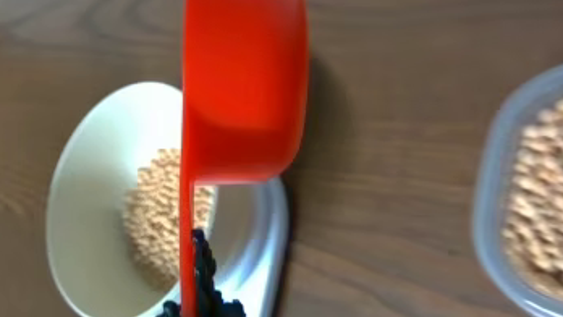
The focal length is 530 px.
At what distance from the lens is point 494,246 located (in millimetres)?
255

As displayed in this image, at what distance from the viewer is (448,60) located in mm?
365

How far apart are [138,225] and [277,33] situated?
0.337 m

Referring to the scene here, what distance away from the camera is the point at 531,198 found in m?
0.265

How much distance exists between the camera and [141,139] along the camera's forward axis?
41.1 centimetres

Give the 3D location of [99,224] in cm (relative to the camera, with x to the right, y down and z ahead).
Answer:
(-14.7, 5.3, 40.7)

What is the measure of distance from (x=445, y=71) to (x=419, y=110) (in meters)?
0.029

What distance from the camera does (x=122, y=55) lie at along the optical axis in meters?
0.554

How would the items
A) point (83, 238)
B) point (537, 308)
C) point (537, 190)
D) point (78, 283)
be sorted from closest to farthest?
point (537, 308) < point (537, 190) < point (78, 283) < point (83, 238)

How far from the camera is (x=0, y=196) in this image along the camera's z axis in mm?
616

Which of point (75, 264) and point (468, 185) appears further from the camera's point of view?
point (75, 264)

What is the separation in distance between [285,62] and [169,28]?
45.0 centimetres

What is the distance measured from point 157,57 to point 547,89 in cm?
36.3

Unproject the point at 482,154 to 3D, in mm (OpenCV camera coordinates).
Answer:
(117, -2, 338)

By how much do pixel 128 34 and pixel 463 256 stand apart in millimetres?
403

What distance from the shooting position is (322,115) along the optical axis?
403 mm

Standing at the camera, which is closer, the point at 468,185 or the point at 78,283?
the point at 468,185

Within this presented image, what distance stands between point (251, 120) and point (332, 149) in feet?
0.965

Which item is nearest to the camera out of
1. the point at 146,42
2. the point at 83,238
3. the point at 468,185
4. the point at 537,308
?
the point at 537,308

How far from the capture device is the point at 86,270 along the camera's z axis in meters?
0.376

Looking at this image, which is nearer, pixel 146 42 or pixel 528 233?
pixel 528 233

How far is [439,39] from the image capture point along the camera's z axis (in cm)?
37.2

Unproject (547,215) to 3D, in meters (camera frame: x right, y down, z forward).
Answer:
(0.117, 0.026, 0.260)
